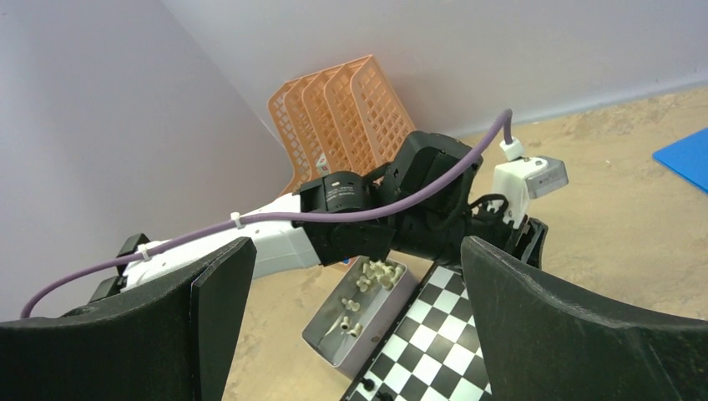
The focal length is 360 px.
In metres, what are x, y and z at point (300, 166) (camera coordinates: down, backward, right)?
(-0.105, -0.954, -0.157)

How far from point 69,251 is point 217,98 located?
1.673ft

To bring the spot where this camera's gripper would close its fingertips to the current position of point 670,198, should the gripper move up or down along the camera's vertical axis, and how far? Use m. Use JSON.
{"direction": "up", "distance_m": 0.026}

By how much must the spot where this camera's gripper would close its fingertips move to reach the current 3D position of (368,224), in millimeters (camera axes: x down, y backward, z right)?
(0, -160, 8)

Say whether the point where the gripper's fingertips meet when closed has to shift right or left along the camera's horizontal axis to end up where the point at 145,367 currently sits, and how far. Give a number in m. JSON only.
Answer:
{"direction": "left", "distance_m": 0.043}

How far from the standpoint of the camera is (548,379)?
0.268 ft

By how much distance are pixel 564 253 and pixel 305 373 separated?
0.45 meters

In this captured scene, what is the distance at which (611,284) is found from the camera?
0.44 m

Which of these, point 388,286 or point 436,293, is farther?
point 388,286

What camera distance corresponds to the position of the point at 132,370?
7.0 centimetres

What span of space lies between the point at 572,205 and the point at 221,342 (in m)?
0.57

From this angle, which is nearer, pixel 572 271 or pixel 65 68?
pixel 572 271

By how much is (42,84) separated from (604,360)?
962 millimetres

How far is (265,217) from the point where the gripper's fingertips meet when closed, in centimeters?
19.2

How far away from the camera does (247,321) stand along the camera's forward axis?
79.5cm

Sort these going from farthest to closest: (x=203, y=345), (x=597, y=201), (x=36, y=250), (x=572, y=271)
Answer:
(x=36, y=250)
(x=597, y=201)
(x=572, y=271)
(x=203, y=345)

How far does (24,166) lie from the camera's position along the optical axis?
2.203 ft

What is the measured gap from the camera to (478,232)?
14.03 inches

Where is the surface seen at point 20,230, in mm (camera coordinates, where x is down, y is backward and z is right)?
(43, -659, -626)

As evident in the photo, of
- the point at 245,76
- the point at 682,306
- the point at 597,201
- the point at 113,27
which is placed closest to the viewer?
the point at 682,306

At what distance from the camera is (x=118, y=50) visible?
81.1 cm

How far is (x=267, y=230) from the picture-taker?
0.32 m

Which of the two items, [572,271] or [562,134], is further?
[562,134]

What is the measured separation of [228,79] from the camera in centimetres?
102.0

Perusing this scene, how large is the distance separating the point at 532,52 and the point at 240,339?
80.1 cm

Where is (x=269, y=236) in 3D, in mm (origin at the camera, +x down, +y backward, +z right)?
(25, -316, -80)

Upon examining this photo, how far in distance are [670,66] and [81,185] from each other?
1.10 metres
